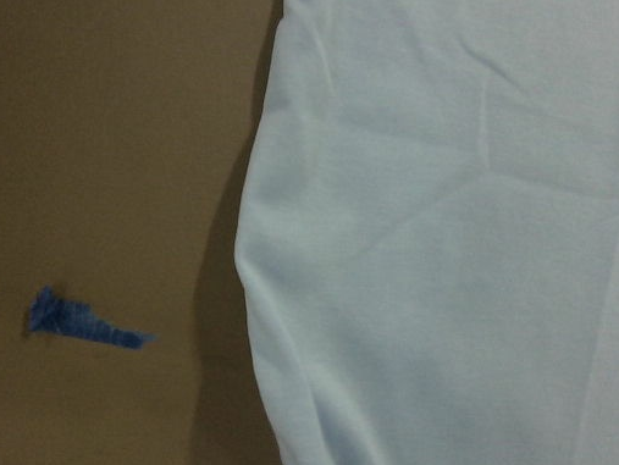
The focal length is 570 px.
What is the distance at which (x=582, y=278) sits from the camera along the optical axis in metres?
0.21

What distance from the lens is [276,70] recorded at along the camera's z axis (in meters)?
0.18

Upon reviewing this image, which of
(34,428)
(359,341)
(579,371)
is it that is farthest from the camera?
(579,371)

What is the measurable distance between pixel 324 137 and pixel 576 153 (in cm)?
9.6

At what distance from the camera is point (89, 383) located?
16.5 cm

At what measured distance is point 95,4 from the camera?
0.17 metres

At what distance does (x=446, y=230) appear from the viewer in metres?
0.20

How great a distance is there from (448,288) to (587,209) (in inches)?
2.47

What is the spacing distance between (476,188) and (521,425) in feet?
0.28

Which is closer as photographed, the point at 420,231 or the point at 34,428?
the point at 34,428

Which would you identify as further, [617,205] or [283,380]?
[617,205]

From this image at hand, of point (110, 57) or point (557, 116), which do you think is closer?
point (110, 57)

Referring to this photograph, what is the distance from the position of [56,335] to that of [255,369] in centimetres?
5.9

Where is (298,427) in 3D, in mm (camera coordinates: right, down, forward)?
(-3, 56, 163)

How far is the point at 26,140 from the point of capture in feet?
0.54

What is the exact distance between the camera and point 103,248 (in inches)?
6.59

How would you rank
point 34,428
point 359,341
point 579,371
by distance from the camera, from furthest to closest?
1. point 579,371
2. point 359,341
3. point 34,428

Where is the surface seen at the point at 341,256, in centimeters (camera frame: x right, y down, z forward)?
(1.0, 0.8, 18.6)

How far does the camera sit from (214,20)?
179 millimetres

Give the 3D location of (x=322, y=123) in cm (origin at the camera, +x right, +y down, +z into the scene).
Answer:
(0.4, -3.6, 18.6)

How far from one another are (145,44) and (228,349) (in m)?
0.10

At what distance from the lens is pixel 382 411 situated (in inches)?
7.37

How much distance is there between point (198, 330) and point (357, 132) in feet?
0.27
